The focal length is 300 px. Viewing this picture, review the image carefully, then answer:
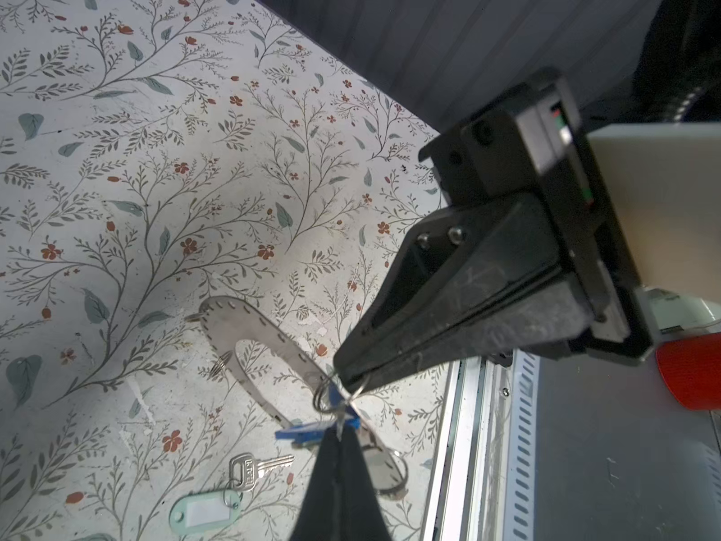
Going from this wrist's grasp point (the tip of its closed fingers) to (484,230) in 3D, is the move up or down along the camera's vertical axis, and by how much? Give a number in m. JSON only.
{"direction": "up", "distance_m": 0.063}

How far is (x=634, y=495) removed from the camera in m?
0.415

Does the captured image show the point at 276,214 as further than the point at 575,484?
No

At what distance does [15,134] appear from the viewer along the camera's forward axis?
0.851 ft

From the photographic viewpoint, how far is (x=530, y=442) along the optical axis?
379mm

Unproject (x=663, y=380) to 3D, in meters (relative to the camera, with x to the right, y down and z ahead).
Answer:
(0.501, 0.170, 0.544)

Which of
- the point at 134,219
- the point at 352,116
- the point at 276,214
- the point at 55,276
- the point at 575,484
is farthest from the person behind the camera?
the point at 352,116

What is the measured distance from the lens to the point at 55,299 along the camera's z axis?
22.9 cm

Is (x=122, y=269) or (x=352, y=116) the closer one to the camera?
(x=122, y=269)

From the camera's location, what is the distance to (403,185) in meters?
0.465

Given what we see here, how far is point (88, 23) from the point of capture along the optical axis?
33.7cm

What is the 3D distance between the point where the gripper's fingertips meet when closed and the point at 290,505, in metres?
0.209

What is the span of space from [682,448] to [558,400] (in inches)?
9.77

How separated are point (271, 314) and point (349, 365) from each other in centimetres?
22.1

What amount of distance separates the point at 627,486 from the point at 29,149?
2.501ft

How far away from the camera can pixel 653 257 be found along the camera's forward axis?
0.335ft

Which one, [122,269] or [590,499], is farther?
[590,499]

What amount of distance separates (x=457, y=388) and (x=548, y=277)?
0.990 feet

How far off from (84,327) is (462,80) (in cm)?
62.4

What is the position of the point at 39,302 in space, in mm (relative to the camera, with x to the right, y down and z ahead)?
(-257, 24, 224)

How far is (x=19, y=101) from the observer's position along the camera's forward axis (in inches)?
10.70

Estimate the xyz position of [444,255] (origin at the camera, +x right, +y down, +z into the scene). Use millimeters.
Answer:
(34, -6, 129)

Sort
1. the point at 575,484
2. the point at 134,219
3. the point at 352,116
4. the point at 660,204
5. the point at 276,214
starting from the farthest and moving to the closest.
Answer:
the point at 352,116 → the point at 575,484 → the point at 276,214 → the point at 134,219 → the point at 660,204

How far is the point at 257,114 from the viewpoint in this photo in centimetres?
39.4

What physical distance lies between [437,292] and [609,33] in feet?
1.891

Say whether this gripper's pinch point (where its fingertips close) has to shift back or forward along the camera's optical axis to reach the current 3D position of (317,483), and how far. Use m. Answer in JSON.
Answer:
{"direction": "back", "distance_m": 0.023}

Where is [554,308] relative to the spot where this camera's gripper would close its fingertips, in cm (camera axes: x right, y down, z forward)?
(6.8, -4.0, 0.6)
